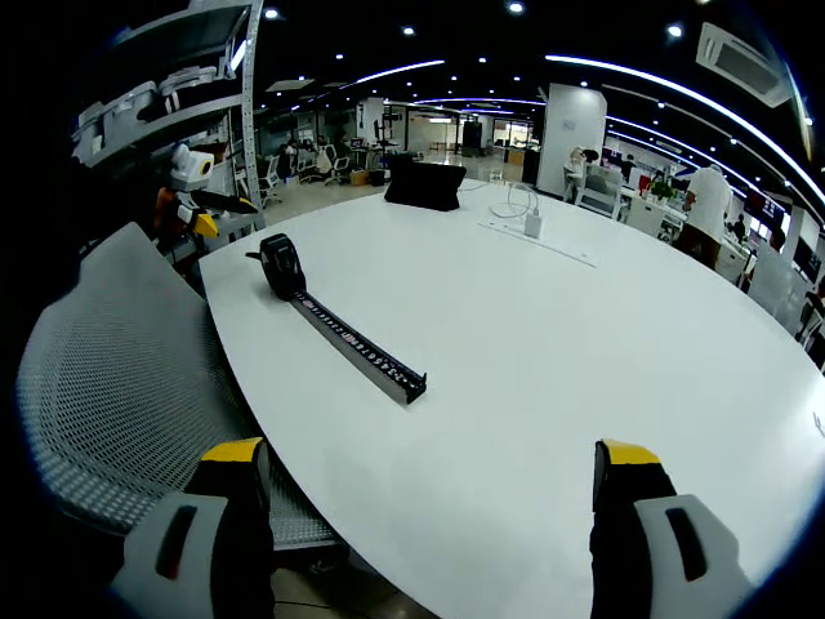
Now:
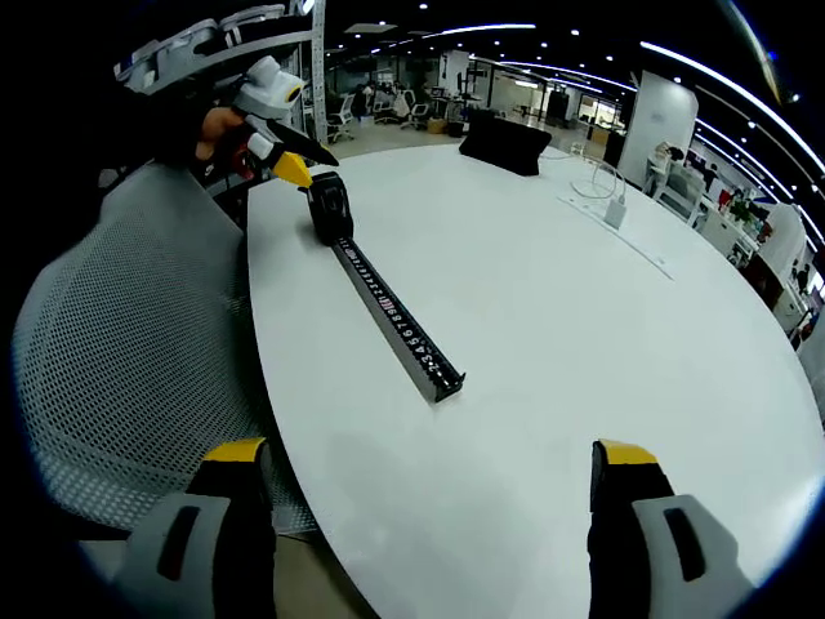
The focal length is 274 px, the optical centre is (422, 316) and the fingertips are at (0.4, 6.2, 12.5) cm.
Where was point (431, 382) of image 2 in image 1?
[400, 388]
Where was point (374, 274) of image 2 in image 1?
[332, 316]
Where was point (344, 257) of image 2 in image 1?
[303, 307]
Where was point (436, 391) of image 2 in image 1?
[406, 394]
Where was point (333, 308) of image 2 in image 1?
[303, 350]
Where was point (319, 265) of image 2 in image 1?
[281, 317]
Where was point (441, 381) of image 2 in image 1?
[408, 385]
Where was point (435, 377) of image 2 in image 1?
[402, 383]
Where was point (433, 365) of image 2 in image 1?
[398, 375]
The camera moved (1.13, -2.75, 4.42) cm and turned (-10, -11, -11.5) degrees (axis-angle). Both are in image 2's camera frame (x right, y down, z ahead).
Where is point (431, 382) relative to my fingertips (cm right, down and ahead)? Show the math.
In image 1: (400, 388)
Lens distortion: small
Corrected for the turn = (400, 388) rotated by (10, 11, 11.5) degrees = (444, 338)
Parallax in y = 338 - 382 = -44 px
Pixels from centre = 338 - 316 = 22 px
Depth = (focal length * move down - pixels from centre * move ahead) / parallax = (274 * (-2.75) - 22 * 4.42) / (-44) = (-753.5 - 97.24) / (-44) = -850.74 / (-44) = 19.3 cm
Right of the camera = (x - centre x) * depth / focal length = (431 - 422) * 19.3 / 274 = 0.6 cm
Down from the camera = (y - centre y) * depth / focal length = (382 - 316) * 19.3 / 274 = 4.6 cm
From the fingertips = (right, down, depth) - fingertips = (0.6, 4.6, 19.3) - (0.4, 6.2, 12.5) = (0.2, -1.6, 6.8) cm
Would closing now pinch that exact spot? no
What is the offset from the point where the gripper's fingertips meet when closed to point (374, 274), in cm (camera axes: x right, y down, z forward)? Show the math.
In image 1: (332, 316)
Lens distortion: too large to triangulate
Depth by eye ≈ 28.1 cm
Right of the camera ≈ -5.1 cm
Down from the camera ≈ -4.5 cm
From the fingertips = (right, down, depth) - fingertips = (-5.1, -4.5, 28.1) - (0.4, 6.2, 12.5) = (-5.5, -10.7, 15.6) cm
Would closing now pinch that exact spot? no
